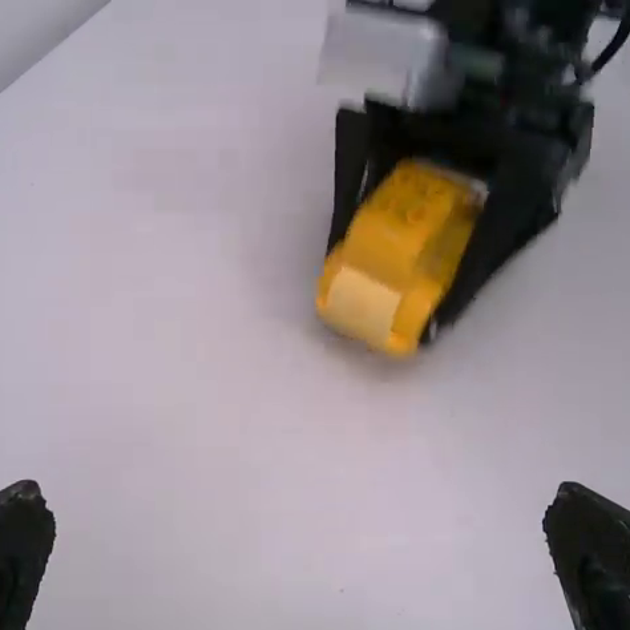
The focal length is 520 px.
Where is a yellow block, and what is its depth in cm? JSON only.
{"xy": [390, 273], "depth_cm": 22.2}
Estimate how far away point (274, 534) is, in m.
0.22
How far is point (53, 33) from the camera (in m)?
0.45
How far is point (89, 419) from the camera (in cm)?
25.2
